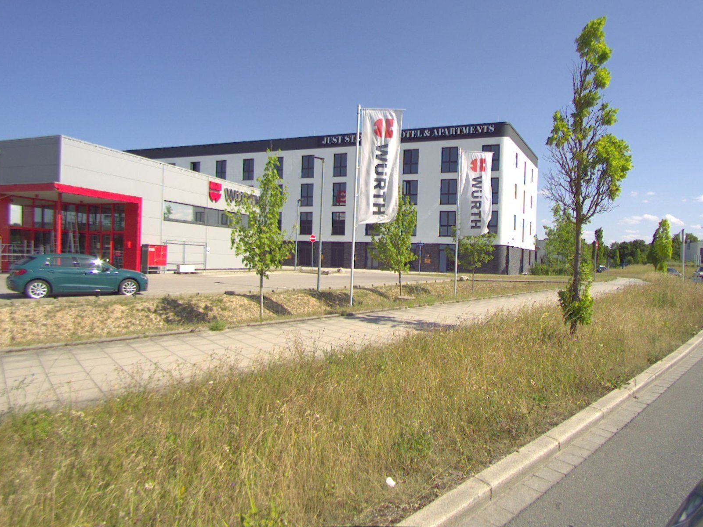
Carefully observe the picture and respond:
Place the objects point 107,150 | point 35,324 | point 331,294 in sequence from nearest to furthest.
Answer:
point 35,324
point 331,294
point 107,150

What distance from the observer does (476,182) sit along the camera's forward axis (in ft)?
66.0

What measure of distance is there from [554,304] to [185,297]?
1258 centimetres

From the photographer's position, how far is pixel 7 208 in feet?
78.5

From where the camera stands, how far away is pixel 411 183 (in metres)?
45.6

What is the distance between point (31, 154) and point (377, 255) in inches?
725

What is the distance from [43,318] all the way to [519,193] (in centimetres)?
4340

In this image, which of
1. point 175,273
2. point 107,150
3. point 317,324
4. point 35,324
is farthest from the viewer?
point 175,273

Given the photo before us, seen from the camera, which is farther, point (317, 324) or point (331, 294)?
point (331, 294)

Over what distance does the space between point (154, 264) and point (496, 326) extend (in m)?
23.6

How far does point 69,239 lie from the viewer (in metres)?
26.5

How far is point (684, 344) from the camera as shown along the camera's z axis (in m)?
7.11

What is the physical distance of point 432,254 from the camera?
44542mm

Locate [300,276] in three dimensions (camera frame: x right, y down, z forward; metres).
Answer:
(-3.37, 0.85, 29.51)

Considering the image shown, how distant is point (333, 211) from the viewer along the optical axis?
161 ft

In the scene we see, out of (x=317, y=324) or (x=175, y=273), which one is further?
(x=175, y=273)

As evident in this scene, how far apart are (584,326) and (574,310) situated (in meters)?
0.35

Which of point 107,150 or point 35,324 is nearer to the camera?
point 35,324

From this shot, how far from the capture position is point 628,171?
7.24 meters

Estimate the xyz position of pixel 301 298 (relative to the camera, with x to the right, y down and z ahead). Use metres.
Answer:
(-2.08, 1.41, 18.34)

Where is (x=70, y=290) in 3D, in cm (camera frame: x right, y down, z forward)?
(-905, 85, 1453)

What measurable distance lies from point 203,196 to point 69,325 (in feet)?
64.3

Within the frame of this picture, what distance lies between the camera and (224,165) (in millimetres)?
55166
